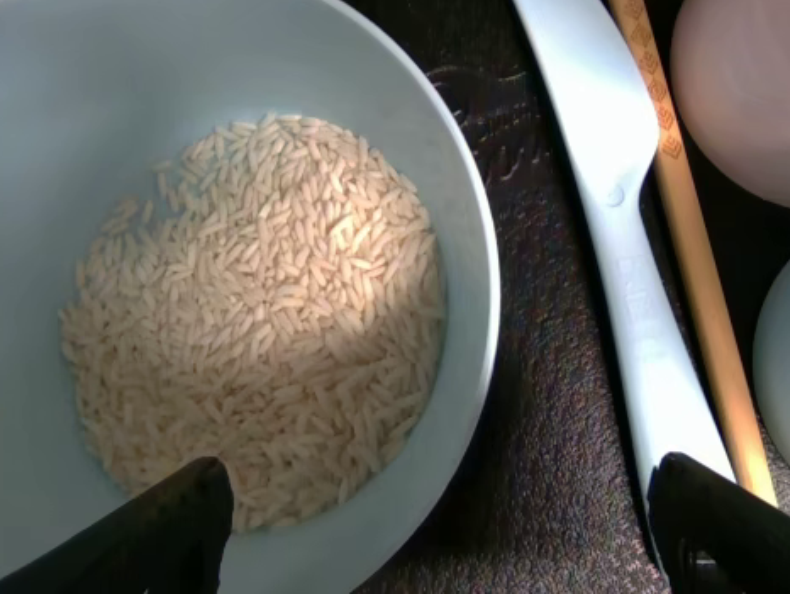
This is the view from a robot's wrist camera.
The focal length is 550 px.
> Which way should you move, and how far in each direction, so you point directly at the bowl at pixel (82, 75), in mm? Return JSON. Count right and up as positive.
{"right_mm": -75, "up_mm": 62}
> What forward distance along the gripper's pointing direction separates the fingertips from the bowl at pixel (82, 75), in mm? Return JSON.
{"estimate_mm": 52}
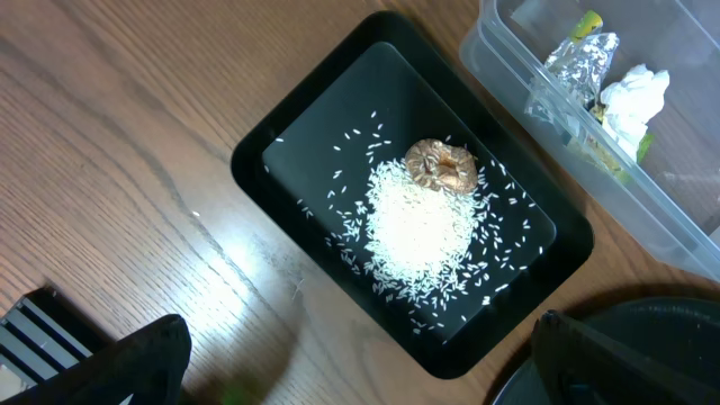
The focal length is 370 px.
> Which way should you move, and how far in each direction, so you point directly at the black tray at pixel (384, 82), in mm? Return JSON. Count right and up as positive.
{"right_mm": 19, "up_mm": 26}
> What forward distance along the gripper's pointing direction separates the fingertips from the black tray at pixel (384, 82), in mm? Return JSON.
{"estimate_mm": 265}
